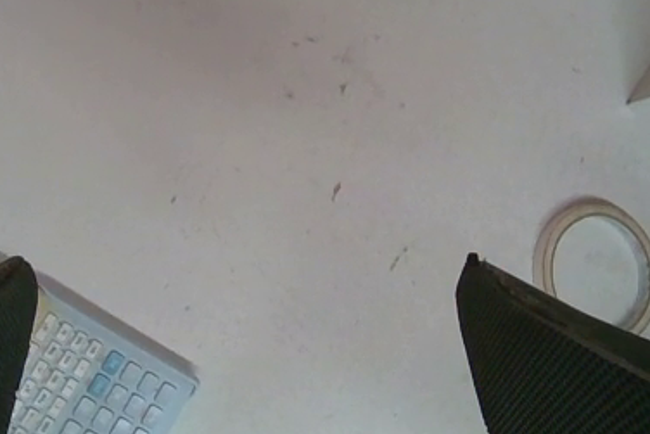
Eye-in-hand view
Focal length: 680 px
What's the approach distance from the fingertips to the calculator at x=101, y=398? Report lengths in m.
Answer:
0.059 m
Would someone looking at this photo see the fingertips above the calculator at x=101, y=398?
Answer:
Yes
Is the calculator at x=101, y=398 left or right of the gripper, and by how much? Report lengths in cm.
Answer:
Left: 7.6 cm
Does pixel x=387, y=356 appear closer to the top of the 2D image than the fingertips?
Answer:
No
